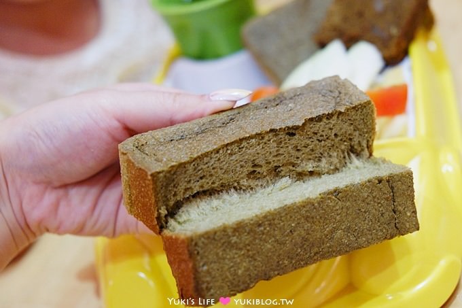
the brown bread slice at column 247, row 148 range from camera	29.5 cm
the brown bread slice at column 247, row 148 len	11.0 cm
